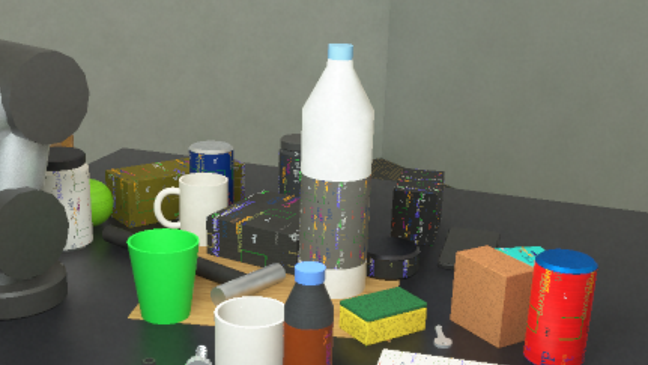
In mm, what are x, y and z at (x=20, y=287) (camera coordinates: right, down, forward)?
(-356, 124, 1079)

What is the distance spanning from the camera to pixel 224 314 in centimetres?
96.0

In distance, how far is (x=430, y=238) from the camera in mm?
1349

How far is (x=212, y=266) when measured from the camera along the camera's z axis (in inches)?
46.78

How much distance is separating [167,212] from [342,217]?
39.4 cm

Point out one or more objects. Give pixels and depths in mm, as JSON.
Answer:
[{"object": "cup", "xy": [164, 272], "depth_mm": 1046}, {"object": "can", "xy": [391, 259], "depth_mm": 1211}, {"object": "bottle", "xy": [337, 174], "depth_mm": 1112}, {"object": "hammer", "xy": [217, 272], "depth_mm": 1179}]

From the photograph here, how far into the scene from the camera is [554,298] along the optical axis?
0.968 m

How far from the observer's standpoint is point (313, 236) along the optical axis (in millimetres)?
1144

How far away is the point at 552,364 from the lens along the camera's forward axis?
98.8 cm

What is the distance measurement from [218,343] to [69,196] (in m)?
0.436

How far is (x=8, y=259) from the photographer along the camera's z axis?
41.45 inches

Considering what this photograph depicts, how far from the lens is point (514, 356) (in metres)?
1.025

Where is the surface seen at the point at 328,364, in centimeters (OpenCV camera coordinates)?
(0.5, 18.2, 91.1)

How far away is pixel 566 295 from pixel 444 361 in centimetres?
14.8
